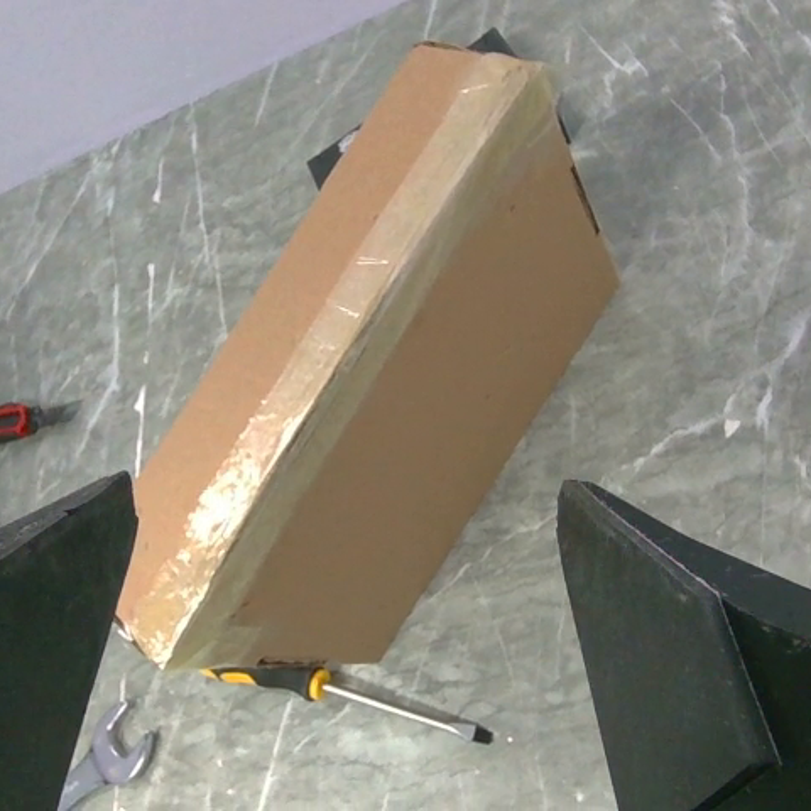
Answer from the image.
Which side would I find the screwdriver at (318, 688) on relative to my fingers, left or right? Reply in plain English.
Answer: To center on the screwdriver at (318, 688), the arm must translate left.
The wrench at (110, 764) left of the gripper?
Answer: Yes
How far in front of the tool tip does the screwdriver at (318, 688) sit along the approach axis, ignoring sideways offset? Reply in plain English.
Answer: Depth-wise, along the approach, the screwdriver at (318, 688) lies in front of the fingers by 61 mm.
If the end effector travels 20 mm straight along where it's pointed, does it stop short of the wrench at (110, 764)?
Answer: Yes
